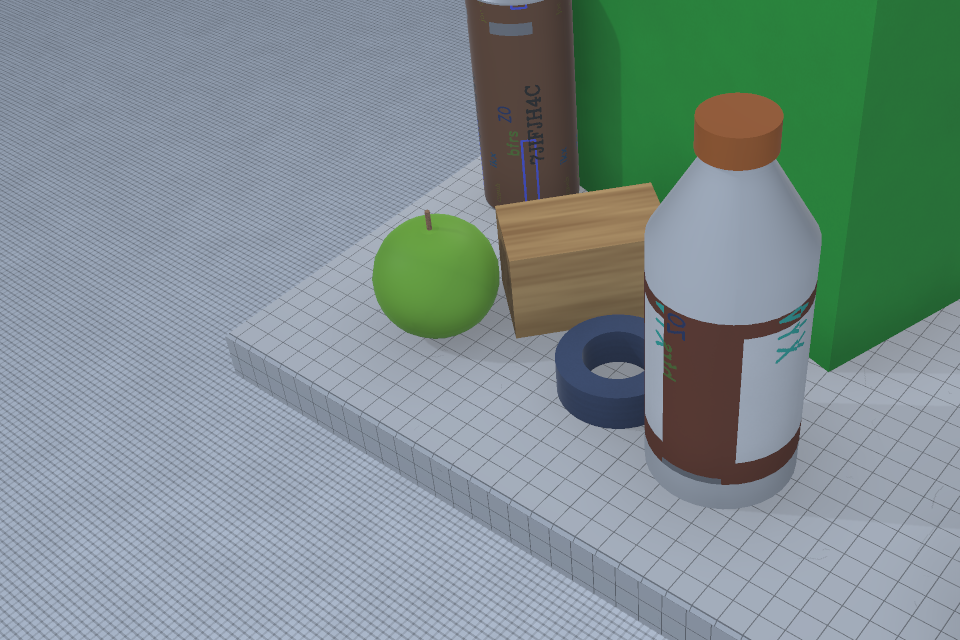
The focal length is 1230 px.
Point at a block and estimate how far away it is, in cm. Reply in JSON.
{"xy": [574, 257], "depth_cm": 57.2}
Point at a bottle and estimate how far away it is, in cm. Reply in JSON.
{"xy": [728, 313], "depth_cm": 43.9}
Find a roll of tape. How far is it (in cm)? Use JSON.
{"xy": [594, 390], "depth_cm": 53.9}
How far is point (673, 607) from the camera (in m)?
0.478
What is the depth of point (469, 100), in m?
2.134
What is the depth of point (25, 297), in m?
1.811
